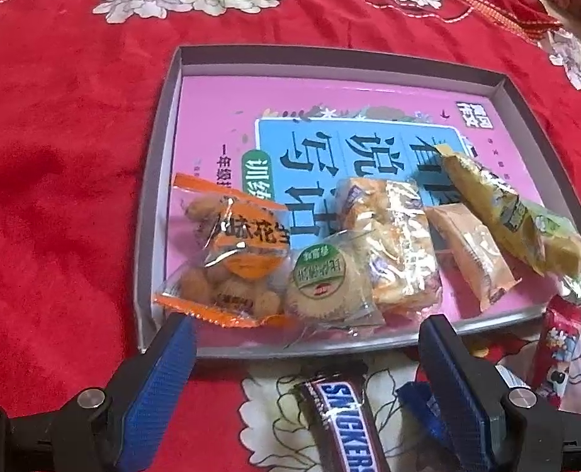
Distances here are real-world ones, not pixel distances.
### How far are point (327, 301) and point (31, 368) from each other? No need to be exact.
approx. 0.16m

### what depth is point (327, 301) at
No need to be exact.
approx. 0.17m

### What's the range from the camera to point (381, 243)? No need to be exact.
approx. 0.20m

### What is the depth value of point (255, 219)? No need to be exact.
approx. 0.19m

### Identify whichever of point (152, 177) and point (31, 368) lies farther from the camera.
point (152, 177)

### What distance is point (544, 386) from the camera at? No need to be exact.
approx. 0.18m

